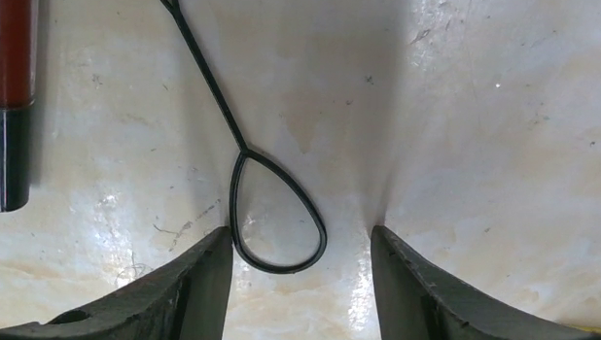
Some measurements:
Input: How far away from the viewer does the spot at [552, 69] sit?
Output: Approximately 11.4 cm.
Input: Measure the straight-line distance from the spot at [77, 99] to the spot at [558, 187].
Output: Approximately 15.4 cm.
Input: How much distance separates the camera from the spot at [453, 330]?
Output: Approximately 6.4 cm.
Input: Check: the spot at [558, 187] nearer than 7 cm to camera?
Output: No.
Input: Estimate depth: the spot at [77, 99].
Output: Approximately 12.5 cm.
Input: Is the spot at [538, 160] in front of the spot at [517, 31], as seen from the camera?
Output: No.
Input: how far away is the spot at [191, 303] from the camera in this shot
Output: Approximately 9.4 cm.
